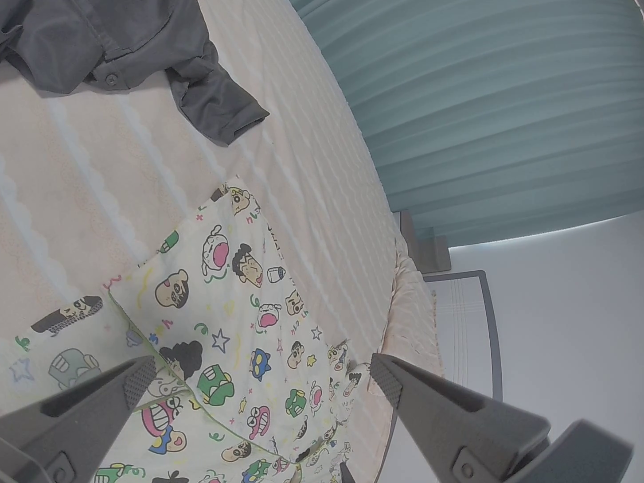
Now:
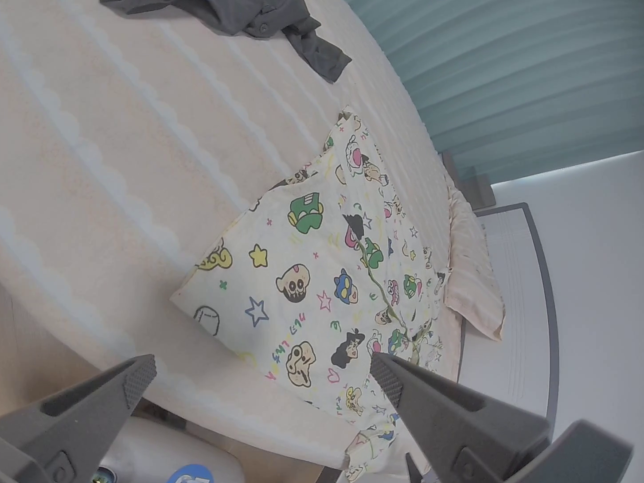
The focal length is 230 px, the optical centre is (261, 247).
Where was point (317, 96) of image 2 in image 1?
[180, 170]
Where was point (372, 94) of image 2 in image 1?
[301, 155]
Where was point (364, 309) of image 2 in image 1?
[199, 453]
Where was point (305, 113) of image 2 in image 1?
[139, 200]
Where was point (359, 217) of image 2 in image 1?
[197, 345]
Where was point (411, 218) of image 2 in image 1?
[317, 314]
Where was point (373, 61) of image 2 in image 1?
[325, 112]
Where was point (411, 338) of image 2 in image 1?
[294, 458]
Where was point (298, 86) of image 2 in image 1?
[147, 159]
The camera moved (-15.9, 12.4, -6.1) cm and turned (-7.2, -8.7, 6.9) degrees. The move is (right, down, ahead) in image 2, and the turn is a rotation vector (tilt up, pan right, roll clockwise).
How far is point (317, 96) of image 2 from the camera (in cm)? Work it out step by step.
Match in image 1: (180, 170)
Lens distortion: too large to triangulate
Depth: about 32.1 cm
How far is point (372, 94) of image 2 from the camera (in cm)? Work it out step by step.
Match in image 1: (301, 155)
Lens distortion: too large to triangulate
Depth: about 49.3 cm
